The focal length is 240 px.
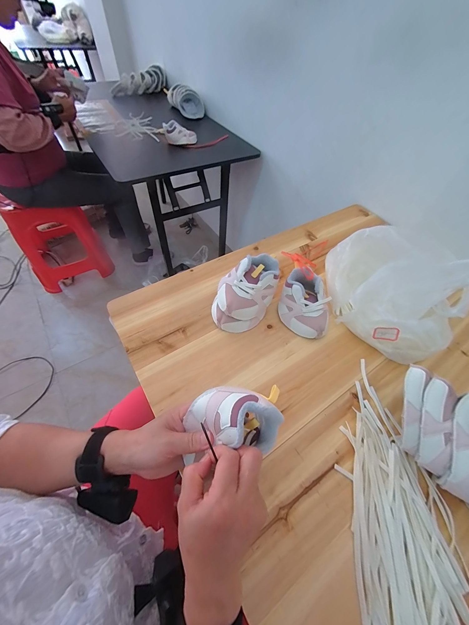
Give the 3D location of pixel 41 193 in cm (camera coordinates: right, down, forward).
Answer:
(-87.9, -54.1, 109.0)

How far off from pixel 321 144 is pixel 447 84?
23.64 inches

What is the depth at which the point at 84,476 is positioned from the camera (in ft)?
0.932

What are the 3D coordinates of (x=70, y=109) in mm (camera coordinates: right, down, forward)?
(-695, -860, 1013)

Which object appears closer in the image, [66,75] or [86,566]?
[86,566]

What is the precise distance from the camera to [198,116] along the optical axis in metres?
1.203

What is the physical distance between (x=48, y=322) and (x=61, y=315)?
0.068 meters

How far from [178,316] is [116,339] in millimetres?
952

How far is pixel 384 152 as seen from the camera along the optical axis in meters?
1.411

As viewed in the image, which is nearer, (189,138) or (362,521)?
(362,521)

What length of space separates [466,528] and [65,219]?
1.688 m

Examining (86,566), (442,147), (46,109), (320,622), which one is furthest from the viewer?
(442,147)

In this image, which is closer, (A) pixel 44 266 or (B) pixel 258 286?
(B) pixel 258 286

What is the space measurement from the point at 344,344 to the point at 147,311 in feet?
1.273

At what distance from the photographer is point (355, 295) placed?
43.5 centimetres

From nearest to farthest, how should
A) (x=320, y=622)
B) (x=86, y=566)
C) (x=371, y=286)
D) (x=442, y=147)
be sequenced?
(x=86, y=566) < (x=320, y=622) < (x=371, y=286) < (x=442, y=147)

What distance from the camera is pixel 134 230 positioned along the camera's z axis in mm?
1657

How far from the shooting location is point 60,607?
0.195m

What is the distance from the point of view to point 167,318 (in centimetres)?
46.8

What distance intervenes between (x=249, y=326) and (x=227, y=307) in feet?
0.209

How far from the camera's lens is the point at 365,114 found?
133.5 centimetres

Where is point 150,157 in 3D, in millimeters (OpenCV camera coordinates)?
(-367, -676, 1044)

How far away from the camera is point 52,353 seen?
47.86 inches
